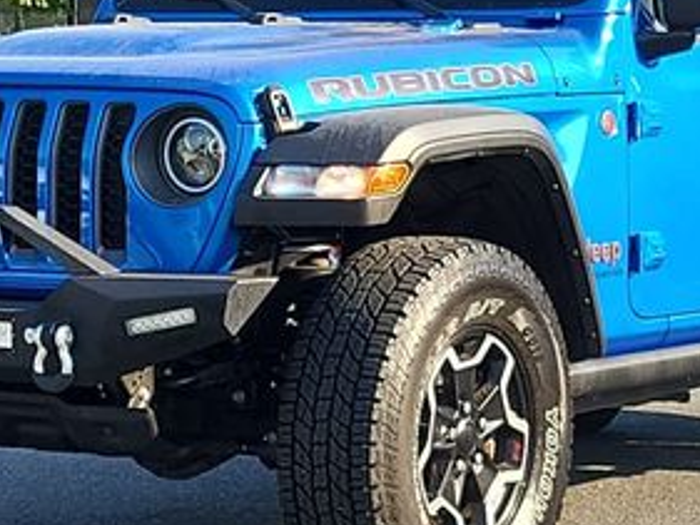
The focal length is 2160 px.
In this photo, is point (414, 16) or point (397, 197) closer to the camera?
point (397, 197)

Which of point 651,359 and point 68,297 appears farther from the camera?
point 651,359

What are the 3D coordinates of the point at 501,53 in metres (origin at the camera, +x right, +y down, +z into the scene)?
(0.39, -0.53, 5.47)

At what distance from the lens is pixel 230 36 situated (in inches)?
222

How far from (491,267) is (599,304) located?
2.07 feet

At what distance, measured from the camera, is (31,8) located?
81.4ft

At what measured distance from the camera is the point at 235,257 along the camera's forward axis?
4.95 metres

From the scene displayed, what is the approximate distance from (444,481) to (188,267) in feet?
2.65

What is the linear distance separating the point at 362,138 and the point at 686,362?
1.60 meters

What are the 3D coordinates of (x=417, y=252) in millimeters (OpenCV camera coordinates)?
(158, -23, 5060)

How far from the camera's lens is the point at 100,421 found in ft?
16.2

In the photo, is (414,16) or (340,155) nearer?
(340,155)

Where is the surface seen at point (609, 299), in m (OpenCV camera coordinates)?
(0.69, 0.10, 5.74)

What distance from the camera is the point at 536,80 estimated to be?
549 cm

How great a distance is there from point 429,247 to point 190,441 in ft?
2.45

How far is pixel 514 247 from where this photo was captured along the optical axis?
5.69 meters

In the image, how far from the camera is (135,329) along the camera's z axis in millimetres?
4739

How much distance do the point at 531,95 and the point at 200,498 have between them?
219cm

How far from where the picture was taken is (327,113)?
5.00 metres

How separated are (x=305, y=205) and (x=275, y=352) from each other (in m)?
0.64

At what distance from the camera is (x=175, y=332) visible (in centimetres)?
475
